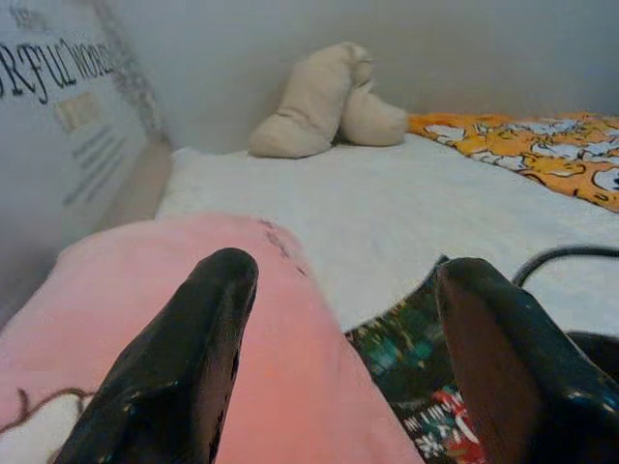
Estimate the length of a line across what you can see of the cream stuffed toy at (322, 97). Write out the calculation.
Physical span ≈ 27.5 cm
Edges: (316, 52), (329, 146)
Apparent span = √((329 − 316)² + (146 − 52)²) = 95 px
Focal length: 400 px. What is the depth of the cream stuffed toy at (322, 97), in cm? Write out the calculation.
Distance from the camera = focal length × physical span ÷ apparent span = 400 × 27.5 ÷ 95 = 115.8 cm
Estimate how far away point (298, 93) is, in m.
1.15
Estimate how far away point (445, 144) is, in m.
1.15
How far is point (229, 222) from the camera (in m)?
0.39
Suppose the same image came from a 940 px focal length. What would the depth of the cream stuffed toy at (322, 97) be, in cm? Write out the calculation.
Distance from the camera = focal length × physical span ÷ apparent span = 940 × 27.5 ÷ 95 = 272.1 cm
